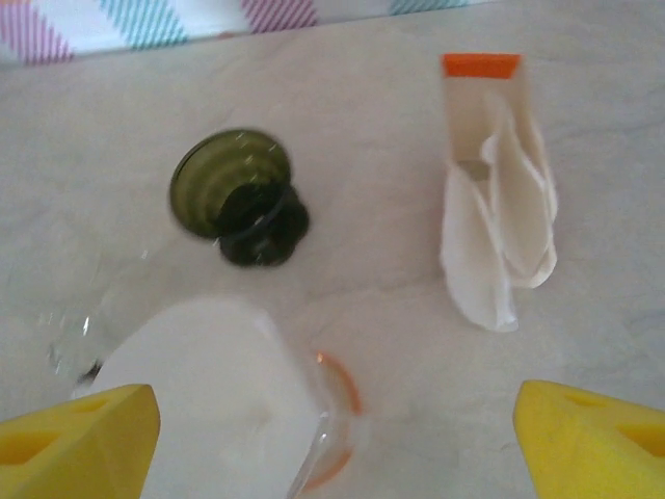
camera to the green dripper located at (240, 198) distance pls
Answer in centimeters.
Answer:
About 36.9 cm
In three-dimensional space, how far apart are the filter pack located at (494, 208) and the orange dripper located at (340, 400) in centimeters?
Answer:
About 18.9 cm
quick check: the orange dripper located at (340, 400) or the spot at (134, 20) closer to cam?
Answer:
The orange dripper located at (340, 400)
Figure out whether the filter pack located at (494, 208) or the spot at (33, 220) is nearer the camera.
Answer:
The filter pack located at (494, 208)
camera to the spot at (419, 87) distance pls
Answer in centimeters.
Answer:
About 43.3 cm
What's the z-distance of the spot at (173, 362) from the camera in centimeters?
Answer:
About 17.7 cm
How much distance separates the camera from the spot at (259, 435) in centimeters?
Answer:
About 16.1 cm
